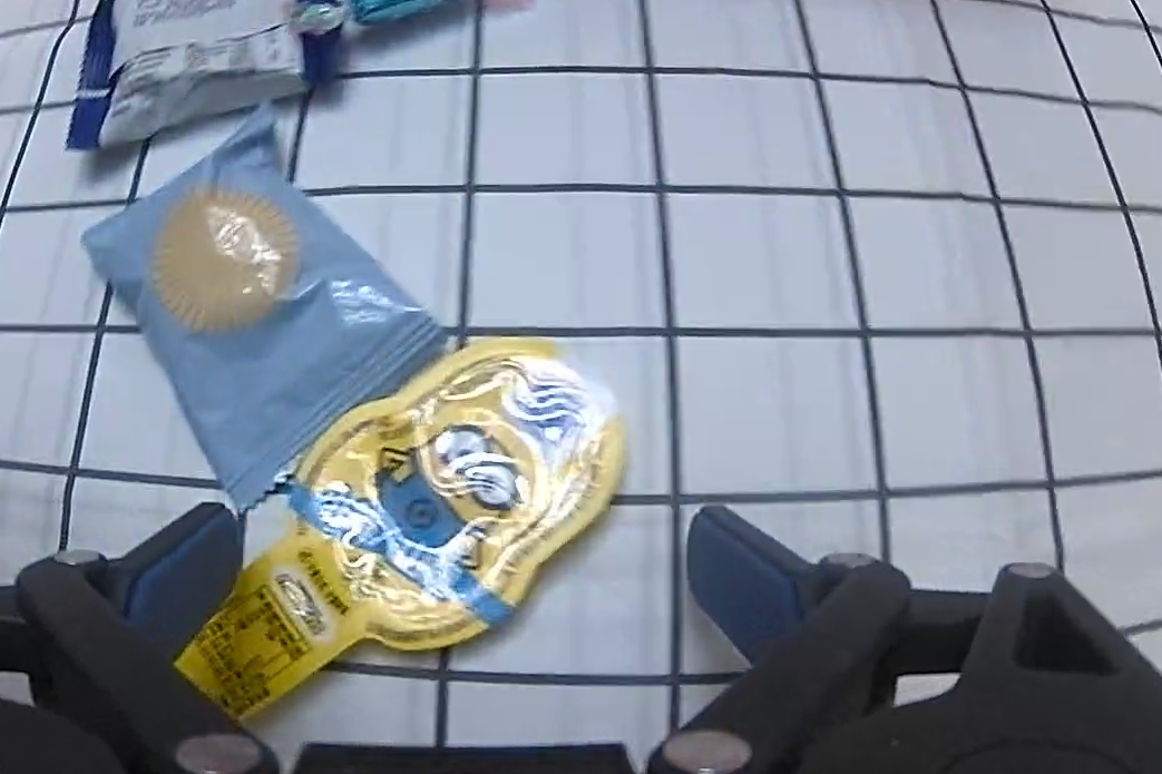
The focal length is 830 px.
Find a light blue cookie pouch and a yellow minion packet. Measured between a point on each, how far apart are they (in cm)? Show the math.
Light blue cookie pouch: pixel (344, 335), depth ≈ 18.2 cm
Yellow minion packet: pixel (430, 501), depth ≈ 16.4 cm
Offset across the image ≈ 3.8 cm
Depth offset = 18.2 - 16.4 = 1.8 cm
Distance = √(offset across the image² + depth offset²) = √(3.8² + 1.8²) = 4.2 cm
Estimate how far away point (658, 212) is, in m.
0.20
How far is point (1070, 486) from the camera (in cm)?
15.6
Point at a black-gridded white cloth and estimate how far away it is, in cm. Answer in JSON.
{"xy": [944, 255], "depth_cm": 18.3}
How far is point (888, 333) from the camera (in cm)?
17.7
